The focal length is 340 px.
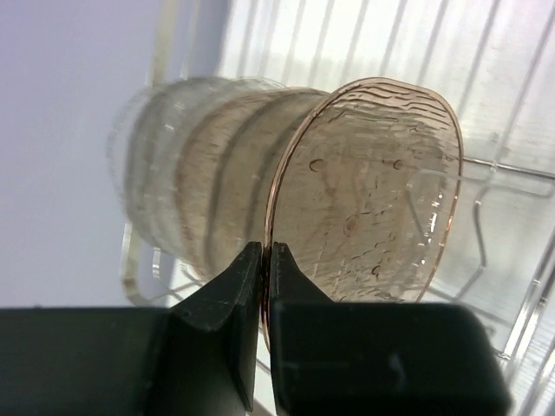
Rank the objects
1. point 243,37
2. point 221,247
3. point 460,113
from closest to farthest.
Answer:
point 221,247 < point 460,113 < point 243,37

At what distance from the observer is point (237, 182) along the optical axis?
17.4 cm

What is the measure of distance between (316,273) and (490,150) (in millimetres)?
144

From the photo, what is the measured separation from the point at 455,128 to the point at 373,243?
81mm

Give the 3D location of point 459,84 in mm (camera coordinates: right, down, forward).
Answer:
(123, -88, 229)

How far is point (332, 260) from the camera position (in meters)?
0.185

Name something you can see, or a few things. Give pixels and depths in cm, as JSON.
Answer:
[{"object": "pink-tinted plate", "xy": [368, 186], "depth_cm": 18.8}, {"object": "dish rack", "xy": [512, 165], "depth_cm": 21.2}]

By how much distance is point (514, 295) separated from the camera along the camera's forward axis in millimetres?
214

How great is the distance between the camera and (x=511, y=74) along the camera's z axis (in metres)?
0.211

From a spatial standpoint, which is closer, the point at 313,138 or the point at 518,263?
the point at 313,138

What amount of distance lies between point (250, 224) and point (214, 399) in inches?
4.47

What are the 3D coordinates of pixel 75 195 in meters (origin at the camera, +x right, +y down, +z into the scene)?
(-0.225, -0.019, 0.370)

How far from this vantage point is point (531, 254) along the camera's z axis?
0.208m

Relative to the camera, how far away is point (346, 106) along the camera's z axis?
16.5cm

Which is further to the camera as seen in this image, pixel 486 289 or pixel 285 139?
pixel 486 289

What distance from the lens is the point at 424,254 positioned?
0.218 metres

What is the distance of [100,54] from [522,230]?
39.3 cm

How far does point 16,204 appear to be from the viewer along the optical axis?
13.11 inches
